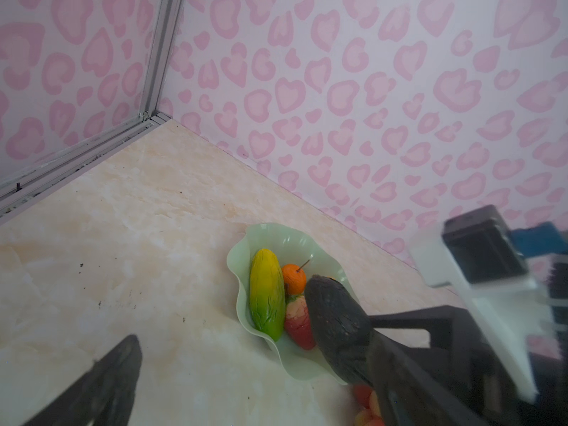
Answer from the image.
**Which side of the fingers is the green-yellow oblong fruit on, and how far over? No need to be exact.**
22 mm to the right

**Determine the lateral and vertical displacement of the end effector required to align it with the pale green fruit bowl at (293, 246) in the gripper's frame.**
75 mm to the right, 155 mm down

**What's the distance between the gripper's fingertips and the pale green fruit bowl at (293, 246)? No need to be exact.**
342 mm

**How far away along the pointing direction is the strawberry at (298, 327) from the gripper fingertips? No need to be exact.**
167 mm

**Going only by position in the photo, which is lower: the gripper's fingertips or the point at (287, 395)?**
the point at (287, 395)

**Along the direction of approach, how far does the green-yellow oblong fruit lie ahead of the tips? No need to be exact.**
190 mm

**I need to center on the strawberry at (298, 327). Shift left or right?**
right

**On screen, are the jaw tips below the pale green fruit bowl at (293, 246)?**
yes

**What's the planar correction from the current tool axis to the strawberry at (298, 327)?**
64 mm to the right, 194 mm down

